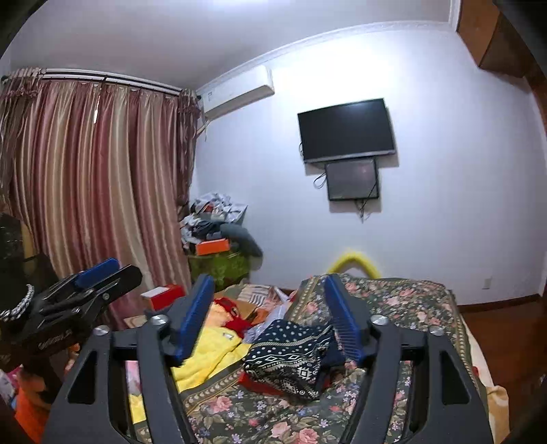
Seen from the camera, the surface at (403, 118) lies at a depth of 1.18 m.
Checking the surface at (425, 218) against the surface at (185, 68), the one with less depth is the surface at (425, 218).
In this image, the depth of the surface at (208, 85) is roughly 2.09 m.
